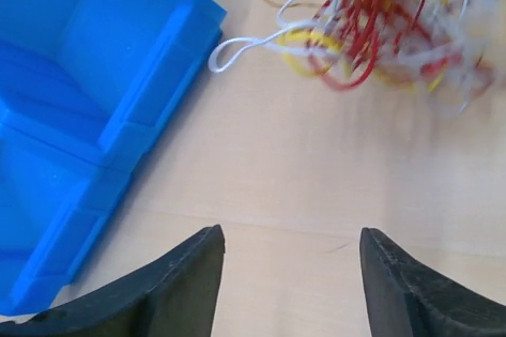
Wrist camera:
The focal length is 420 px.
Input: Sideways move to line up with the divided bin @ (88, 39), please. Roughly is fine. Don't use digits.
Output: left twenty-two centimetres
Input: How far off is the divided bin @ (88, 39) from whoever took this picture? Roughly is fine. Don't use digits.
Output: forty-three centimetres
